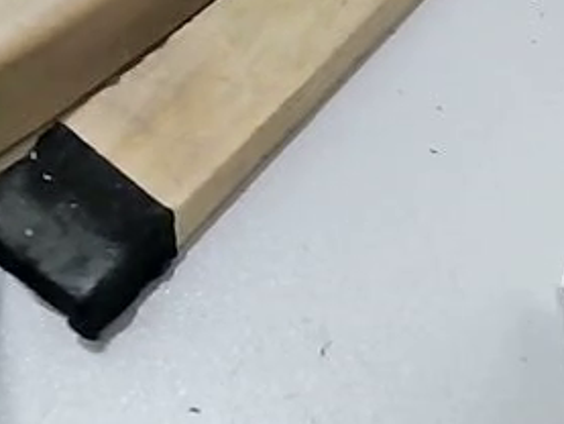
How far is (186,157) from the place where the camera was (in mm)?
98

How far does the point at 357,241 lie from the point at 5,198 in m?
0.056

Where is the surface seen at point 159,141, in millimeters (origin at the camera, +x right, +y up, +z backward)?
(-20, 11, -99)

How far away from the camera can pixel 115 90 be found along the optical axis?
0.104m

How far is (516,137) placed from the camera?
0.116 meters

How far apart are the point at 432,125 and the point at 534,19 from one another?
1.47 inches

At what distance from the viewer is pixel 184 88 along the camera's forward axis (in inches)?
4.15

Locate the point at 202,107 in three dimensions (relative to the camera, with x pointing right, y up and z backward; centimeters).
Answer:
(-1.3, 1.8, -10.4)

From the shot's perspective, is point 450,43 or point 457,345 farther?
point 450,43

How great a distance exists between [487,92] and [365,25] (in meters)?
0.027

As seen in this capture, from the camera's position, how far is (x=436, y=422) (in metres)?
0.092

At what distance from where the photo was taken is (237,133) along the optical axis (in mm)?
102

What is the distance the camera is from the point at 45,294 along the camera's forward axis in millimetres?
89

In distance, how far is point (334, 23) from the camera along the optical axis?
4.58 inches

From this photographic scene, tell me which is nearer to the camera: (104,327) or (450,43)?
(104,327)

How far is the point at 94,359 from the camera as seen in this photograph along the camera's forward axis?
93 millimetres

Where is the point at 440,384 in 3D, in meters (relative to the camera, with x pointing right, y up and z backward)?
(0.024, -0.027, -0.095)

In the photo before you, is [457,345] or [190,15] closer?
[457,345]

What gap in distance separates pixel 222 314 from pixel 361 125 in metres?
0.045

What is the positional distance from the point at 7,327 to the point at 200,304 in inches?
1.17
